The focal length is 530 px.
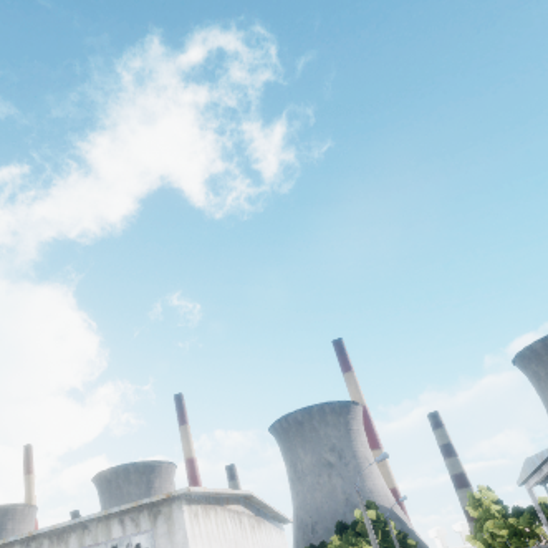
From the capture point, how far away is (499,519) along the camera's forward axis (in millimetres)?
60715

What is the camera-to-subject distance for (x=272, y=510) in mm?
30449

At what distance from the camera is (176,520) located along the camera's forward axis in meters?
19.2

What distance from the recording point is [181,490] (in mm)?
19363

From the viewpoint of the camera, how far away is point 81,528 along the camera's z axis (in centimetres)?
1992

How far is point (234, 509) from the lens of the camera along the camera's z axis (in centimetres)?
2529

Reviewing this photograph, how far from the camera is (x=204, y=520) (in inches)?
828

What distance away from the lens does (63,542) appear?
19828mm

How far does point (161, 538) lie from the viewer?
748 inches
